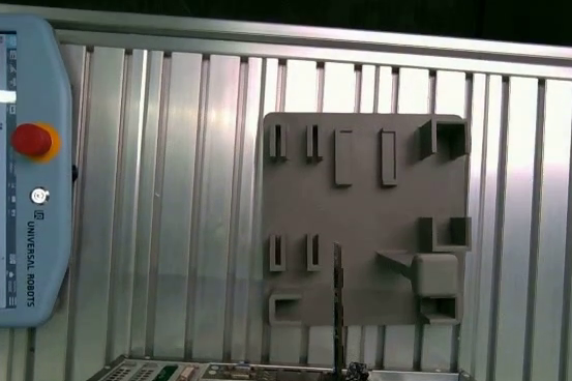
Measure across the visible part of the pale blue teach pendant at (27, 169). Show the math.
Actual size ≈ 29.1 cm
Opposite edges: (27, 16), (27, 326)
Size in the image = 326 - 16 = 310 px
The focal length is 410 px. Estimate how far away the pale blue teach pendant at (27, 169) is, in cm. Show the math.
Distance from the camera = focal length · actual size / size in the image = 410 · 29.1 / 310 = 38.5 cm
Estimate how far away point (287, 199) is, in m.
0.417
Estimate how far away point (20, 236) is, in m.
0.378
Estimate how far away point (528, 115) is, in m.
0.436
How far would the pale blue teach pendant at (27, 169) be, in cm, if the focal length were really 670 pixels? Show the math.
Distance from the camera = focal length · actual size / size in the image = 670 · 29.1 / 310 = 62.9 cm
